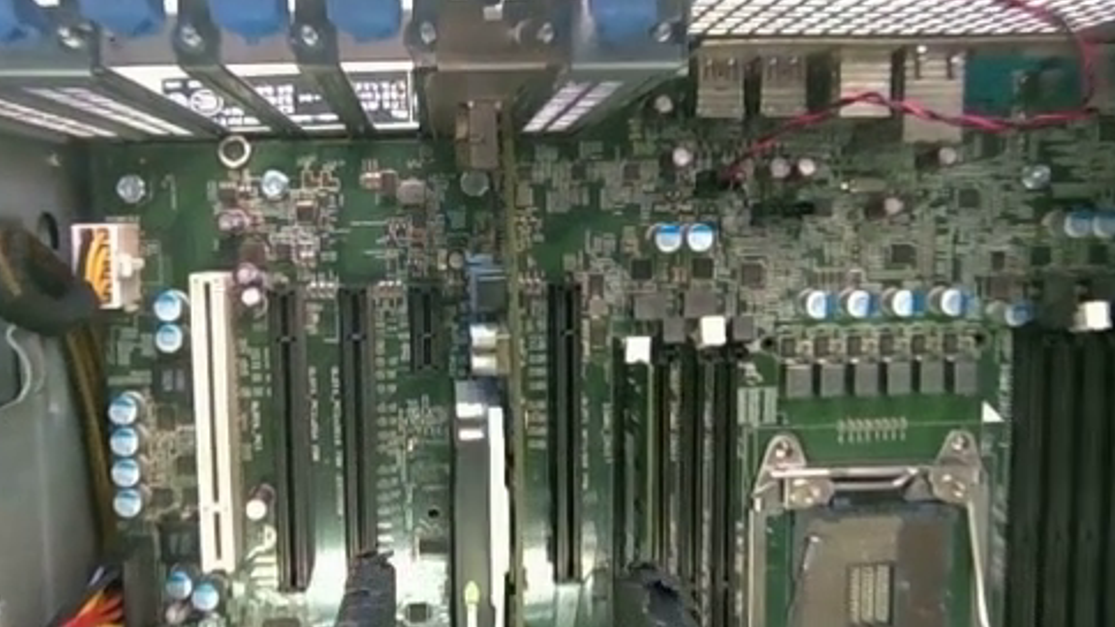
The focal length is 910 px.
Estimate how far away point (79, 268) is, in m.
0.236
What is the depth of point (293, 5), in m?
0.154
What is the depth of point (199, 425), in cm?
25.8
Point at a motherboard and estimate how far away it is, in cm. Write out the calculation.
Position in the image: (680, 335)
Opposite edges: (114, 479), (1012, 417)
Apparent span = √((1012 - 114)² + (479 - 417)²) = 900 px
True span ≈ 27.3 cm
Depth = focal length · true span / apparent span = 910 · 27.3 / 900 = 27.6 cm
